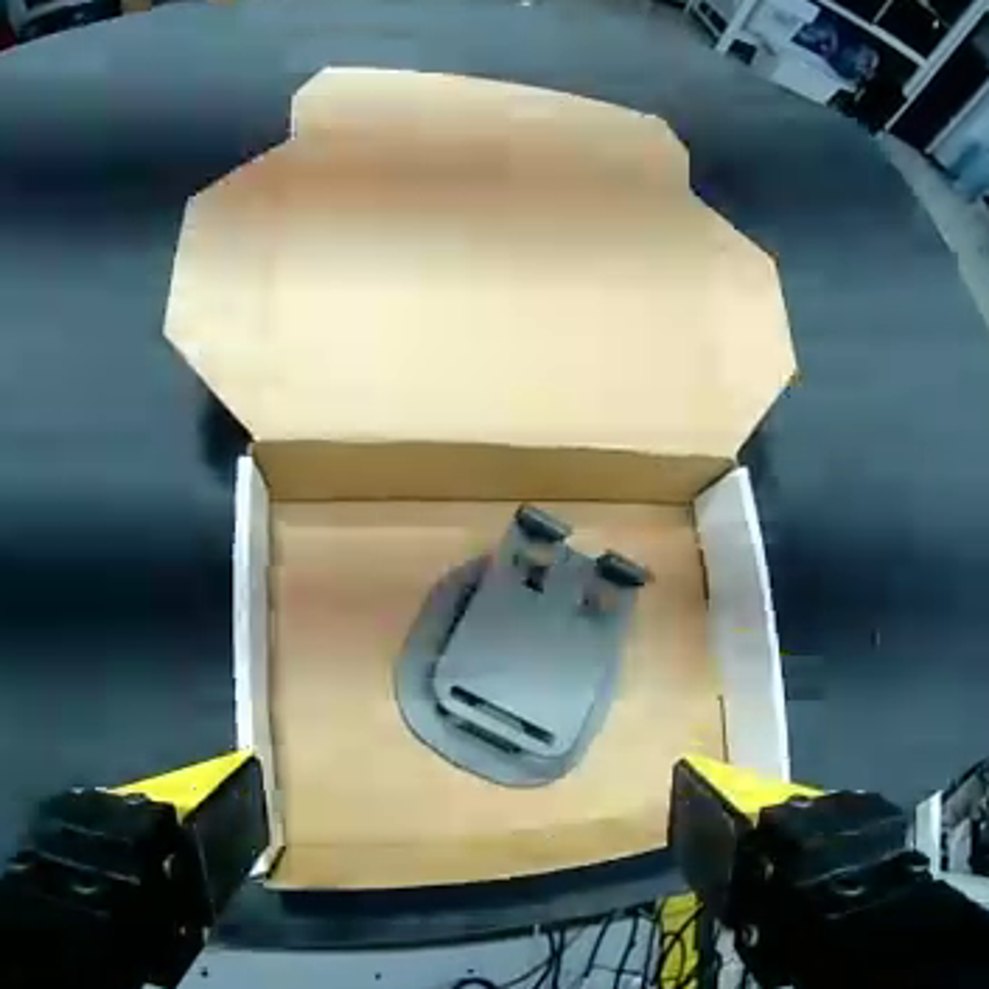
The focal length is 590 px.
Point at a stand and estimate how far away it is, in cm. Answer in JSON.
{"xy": [522, 665], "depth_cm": 20.7}
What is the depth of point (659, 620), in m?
0.239
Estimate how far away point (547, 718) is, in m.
0.203
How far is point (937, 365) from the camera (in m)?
0.344
